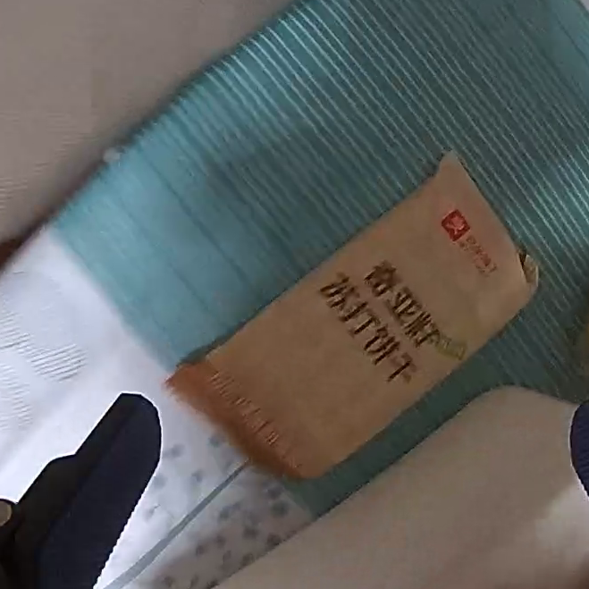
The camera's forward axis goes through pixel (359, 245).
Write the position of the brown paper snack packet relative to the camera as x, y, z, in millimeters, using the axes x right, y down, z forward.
(2, 29, 177)
